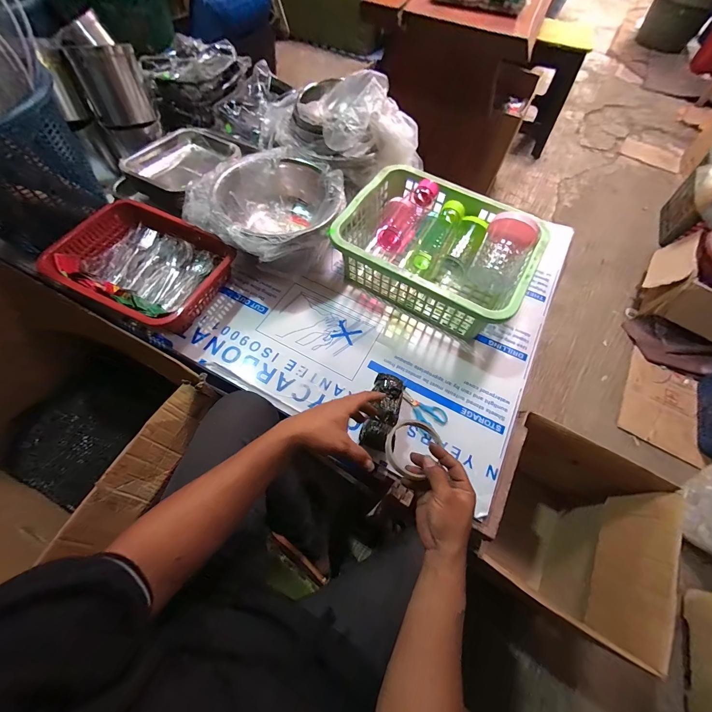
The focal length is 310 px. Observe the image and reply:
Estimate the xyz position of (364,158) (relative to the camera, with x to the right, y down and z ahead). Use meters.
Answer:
(0.020, -0.462, 0.719)

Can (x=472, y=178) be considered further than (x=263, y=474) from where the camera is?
Yes

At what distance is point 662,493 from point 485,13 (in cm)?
139.2

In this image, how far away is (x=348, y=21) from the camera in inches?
71.79

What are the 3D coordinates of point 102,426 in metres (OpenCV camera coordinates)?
(-0.780, 0.218, 0.947)

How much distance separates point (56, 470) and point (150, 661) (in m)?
0.91

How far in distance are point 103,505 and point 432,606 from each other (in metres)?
0.55

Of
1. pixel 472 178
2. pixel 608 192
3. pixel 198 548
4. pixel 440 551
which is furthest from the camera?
pixel 608 192

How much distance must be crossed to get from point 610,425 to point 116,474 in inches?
57.49

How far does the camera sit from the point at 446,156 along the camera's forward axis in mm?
1252

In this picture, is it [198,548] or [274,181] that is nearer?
[198,548]

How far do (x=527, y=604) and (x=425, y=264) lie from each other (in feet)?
3.28

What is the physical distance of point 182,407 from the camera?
1.986 ft

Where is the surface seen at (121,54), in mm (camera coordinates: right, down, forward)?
(-514, -662, 676)

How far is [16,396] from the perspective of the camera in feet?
2.84

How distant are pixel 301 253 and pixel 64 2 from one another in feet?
2.72

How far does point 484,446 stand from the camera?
0.60m

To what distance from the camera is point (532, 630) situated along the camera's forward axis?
868 mm

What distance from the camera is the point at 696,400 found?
3.684 feet

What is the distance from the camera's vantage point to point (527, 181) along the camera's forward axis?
1.61 m

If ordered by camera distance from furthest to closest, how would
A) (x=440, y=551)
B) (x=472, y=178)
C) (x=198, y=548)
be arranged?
(x=472, y=178) > (x=440, y=551) > (x=198, y=548)

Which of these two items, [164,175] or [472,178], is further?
[472,178]

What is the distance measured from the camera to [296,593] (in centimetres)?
47.2
